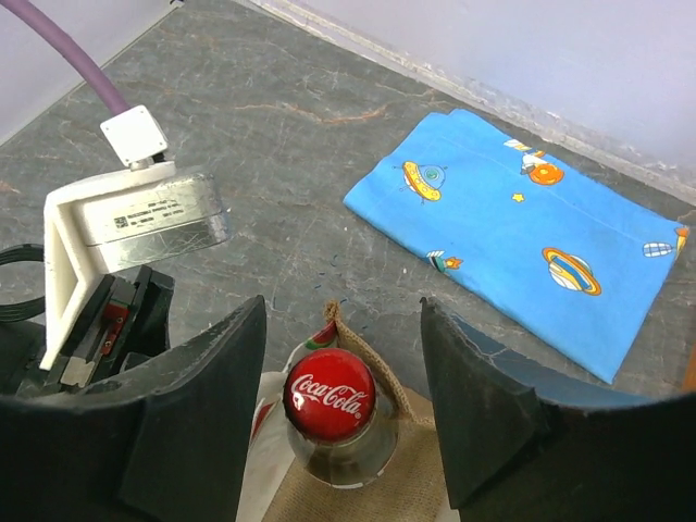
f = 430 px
1. The cola bottle is how far from the camera?
[A] 73 mm [B] 238 mm [C] 132 mm [D] 430 mm
C
2. How long would the blue cloth be if I held it up to a ruler?
[A] 607 mm [B] 285 mm
B
3. The blue cloth is how far from the camera?
[A] 396 mm [B] 833 mm
A
